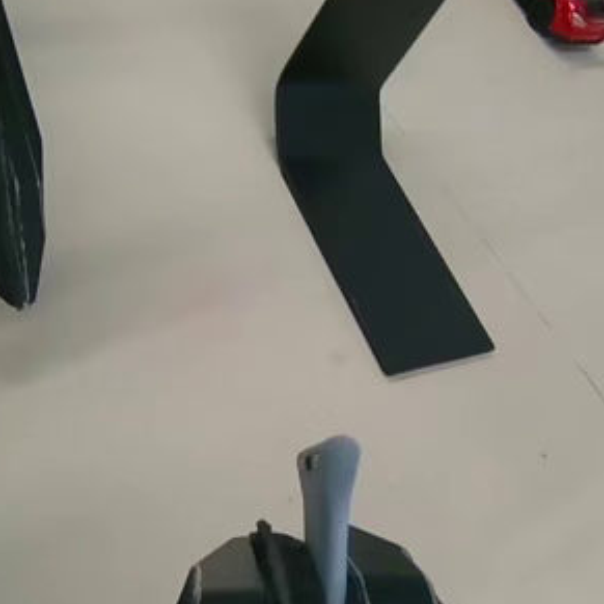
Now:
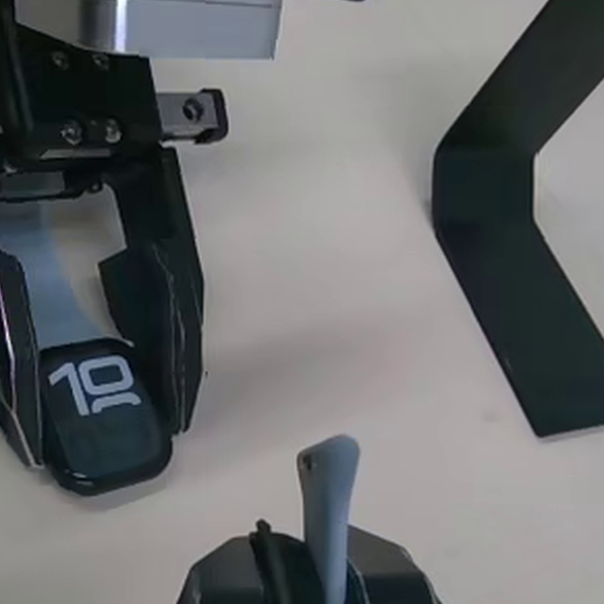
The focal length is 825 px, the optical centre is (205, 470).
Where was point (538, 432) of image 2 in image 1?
[386, 371]
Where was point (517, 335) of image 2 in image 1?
[365, 272]
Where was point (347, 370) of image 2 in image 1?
[185, 314]
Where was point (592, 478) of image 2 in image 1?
[441, 415]
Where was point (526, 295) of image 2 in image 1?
[373, 232]
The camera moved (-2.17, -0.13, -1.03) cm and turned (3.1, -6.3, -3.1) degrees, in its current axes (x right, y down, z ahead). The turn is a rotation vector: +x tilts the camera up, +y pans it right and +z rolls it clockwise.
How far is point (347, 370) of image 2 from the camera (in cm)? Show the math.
Match in image 1: (185, 314)
Lens distortion: small
Without the rotation = (185, 314) rotated by (-3.1, 6.3, 3.1) degrees = (283, 361)
Disparity in x = 283 - 347 = -64 px
Pixels from centre = 283 - 205 = 78 px
Depth = (focal length × move right - pixels from centre × move ahead) / disparity = (825 × (-2.17) - 78 × (-1.03)) / (-64) = (-1790.25 - (-80.34)) / (-64) = -1709.91 / (-64) = 26.7 cm
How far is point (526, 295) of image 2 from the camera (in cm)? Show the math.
Match in image 1: (373, 232)
Lens distortion: small
Without the rotation = (373, 232) rotated by (-3.1, 6.3, 3.1) degrees = (479, 285)
Disparity in x = 479 - 526 = -47 px
Pixels from centre = 479 - 205 = 274 px
Depth = (focal length × move right - pixels from centre × move ahead) / disparity = (825 × (-2.17) - 274 × (-1.03)) / (-47) = (-1790.25 - (-282.22)) / (-47) = -1508.03 / (-47) = 32.1 cm
